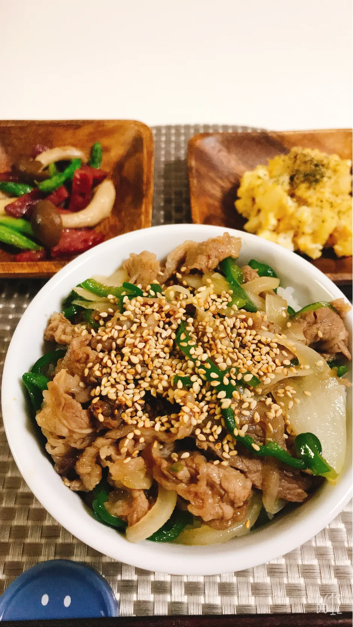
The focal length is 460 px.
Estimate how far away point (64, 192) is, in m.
0.293
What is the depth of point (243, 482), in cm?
15.6
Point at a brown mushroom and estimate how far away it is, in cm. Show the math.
Position in the image: (47, 223)
Opposite edges: (42, 200), (51, 246)
Span in pixels = sqrt((51 - 42)**2 + (246 - 200)**2) = 47 px
Actual span ~ 2.7 cm
Depth = focal length * actual span / span in pixels = 460 * 2.7 / 47 = 26.4 cm
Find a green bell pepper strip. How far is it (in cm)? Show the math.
Position in the image: (271, 447)
Opposite edges: (175, 341), (334, 479)
Span in pixels = sqrt((334 - 175)**2 + (479 - 341)**2) = 211 px
Actual span ~ 7.4 cm
Depth = focal length * actual span / span in pixels = 460 * 7.4 / 211 = 16.1 cm
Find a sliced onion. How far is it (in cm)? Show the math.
Position in the image: (321, 413)
Opposite edges: (307, 377), (340, 471)
Span in pixels = sqrt((340 - 307)**2 + (471 - 377)**2) = 100 px
Actual span ~ 3.7 cm
Depth = focal length * actual span / span in pixels = 460 * 3.7 / 100 = 17.0 cm
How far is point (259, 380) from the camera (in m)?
0.169
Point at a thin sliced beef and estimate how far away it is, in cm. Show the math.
Position in the image: (63, 417)
Opposite edges: (61, 370), (65, 458)
Span in pixels = sqrt((65 - 61)**2 + (458 - 370)**2) = 88 px
Actual span ~ 3.2 cm
Depth = focal length * actual span / span in pixels = 460 * 3.2 / 88 = 16.7 cm
